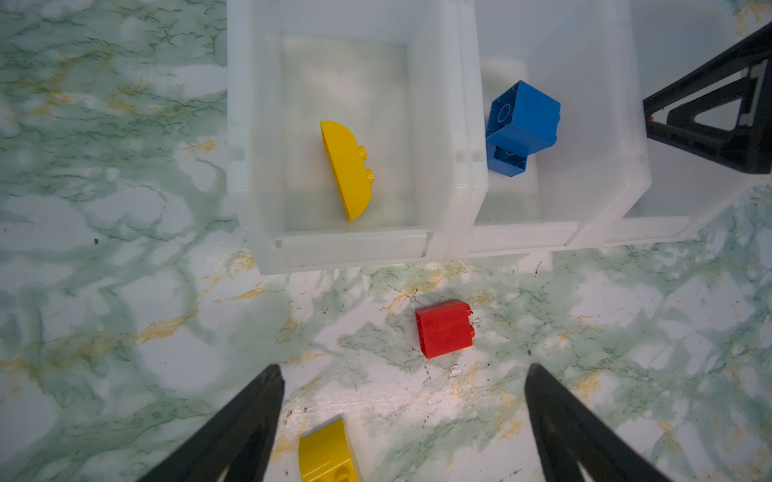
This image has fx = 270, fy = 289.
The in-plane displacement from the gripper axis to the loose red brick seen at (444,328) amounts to 1.4 inches right and 2.8 inches down.
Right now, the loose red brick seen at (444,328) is 4.7 inches from the gripper tips.
